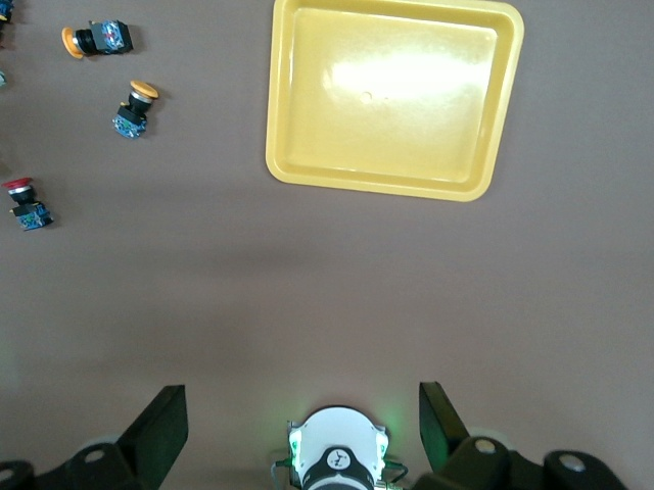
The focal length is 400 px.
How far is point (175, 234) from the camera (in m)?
0.648
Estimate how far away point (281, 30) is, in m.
0.528
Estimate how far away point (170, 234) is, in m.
0.648
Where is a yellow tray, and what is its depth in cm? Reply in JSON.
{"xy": [391, 89], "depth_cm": 56.7}
